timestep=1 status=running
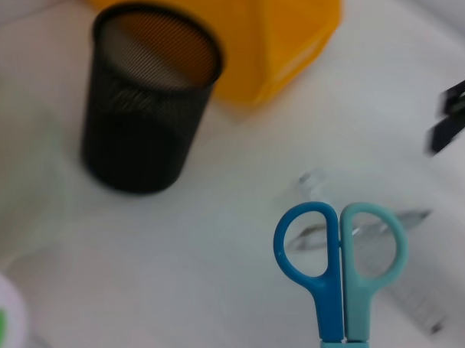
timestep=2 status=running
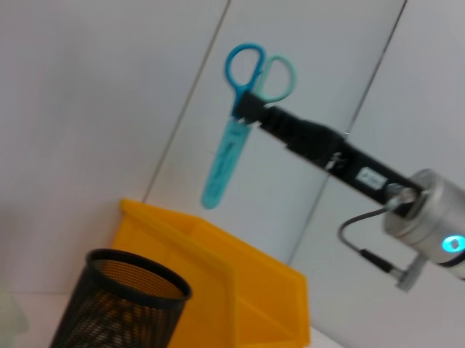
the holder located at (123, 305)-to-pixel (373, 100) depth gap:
0.533 m
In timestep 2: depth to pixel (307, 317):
0.489 m
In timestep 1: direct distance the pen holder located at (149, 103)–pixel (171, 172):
0.078 m
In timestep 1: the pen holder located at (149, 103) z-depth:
0.280 m
